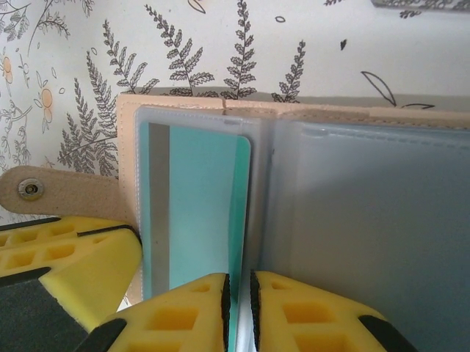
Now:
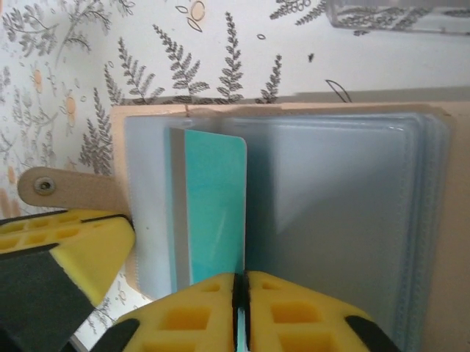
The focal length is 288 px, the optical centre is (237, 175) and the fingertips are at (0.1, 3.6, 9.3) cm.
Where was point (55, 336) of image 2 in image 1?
out of view
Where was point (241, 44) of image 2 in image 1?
[254, 28]
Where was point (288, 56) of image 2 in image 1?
[313, 43]
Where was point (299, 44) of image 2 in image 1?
[328, 28]
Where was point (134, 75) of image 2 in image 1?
[122, 64]
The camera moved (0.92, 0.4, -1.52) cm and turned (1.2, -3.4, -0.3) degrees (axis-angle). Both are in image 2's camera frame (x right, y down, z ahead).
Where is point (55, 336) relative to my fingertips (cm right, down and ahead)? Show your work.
Match in image 1: out of view, so can't triangulate
Estimated depth ≈ 12.6 cm
Right of the camera ≈ -8.1 cm
Down from the camera ≈ 7.2 cm
From the fingertips = (right, down, depth) - fingertips = (-8.1, 7.2, 12.6) - (0.1, 3.6, 9.3) = (-8.2, 3.6, 3.3) cm
Between the fingers? no
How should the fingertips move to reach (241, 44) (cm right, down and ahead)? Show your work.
Match in image 1: (254, 28)
Lens distortion: small
Corrected for the turn = (254, 28) rotated by (-1.2, 3.4, 0.3) degrees = (272, 35)
Disparity in x = 272 - 241 = 31 px
Pixels from centre = 272 - 237 = 35 px
Depth = (focal length × move right - pixels from centre × move ahead) / disparity = (288 × 0.92 - 35 × (-1.52)) / 31 = (264.96 - (-53.2)) / 31 = 318.16 / 31 = 10.3 cm
Right of the camera = (x - centre x) × depth / focal length = (241 - 237) × 10.3 / 288 = 0.1 cm
Down from the camera = (y - centre y) × depth / focal length = (44 - 175) × 10.3 / 288 = -4.7 cm
From the fingertips = (right, down, depth) - fingertips = (0.1, -4.7, 10.3) - (0.1, 3.6, 9.3) = (0.0, -8.3, 1.0) cm
Between the fingers? no
